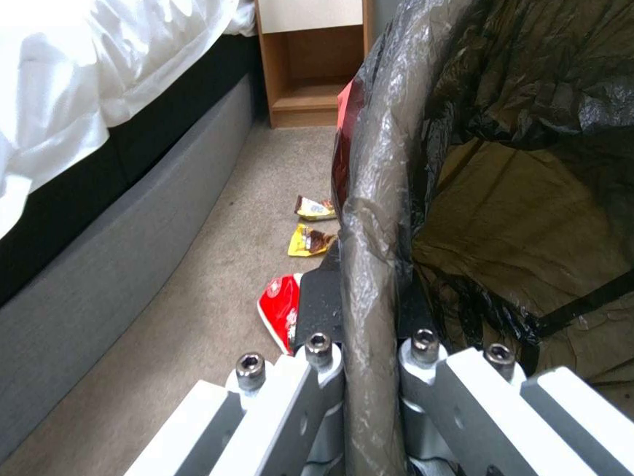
Is point (95, 213) further back in the scene than point (251, 168)? Yes or no?

No.

I need to know: is point (214, 176) over 80 centimeters from the camera? Yes or no?

Yes.

Now find how far point (258, 153) is from point (16, 200).

82.1 centimeters.

From the camera, how far is point (16, 200)?

43.9 centimeters.

Depth estimate for point (258, 153), please.

122.1 centimeters.

